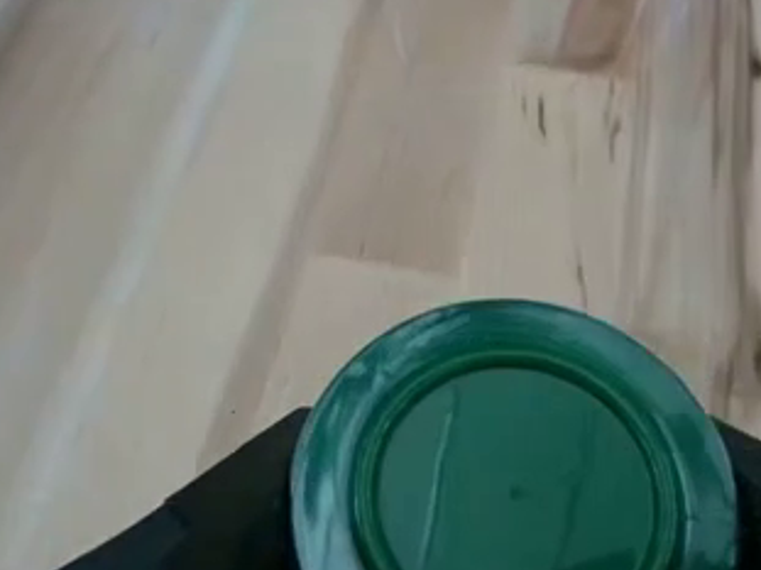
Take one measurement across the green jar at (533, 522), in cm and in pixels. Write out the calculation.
Actual size ≈ 4.3 cm
Opposite edges: (292, 522), (737, 522)
Size in the image = 737 − 292 = 445 px
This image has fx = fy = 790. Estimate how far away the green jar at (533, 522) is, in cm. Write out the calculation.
Distance from the camera = focal length × actual size ÷ size in the image = 790 × 4.3 ÷ 445 = 7.6 cm
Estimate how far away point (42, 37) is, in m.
0.271
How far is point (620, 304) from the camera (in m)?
0.217
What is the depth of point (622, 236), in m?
0.227
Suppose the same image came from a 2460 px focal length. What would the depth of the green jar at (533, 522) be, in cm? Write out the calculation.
Distance from the camera = focal length × actual size ÷ size in the image = 2460 × 4.3 ÷ 445 = 23.8 cm
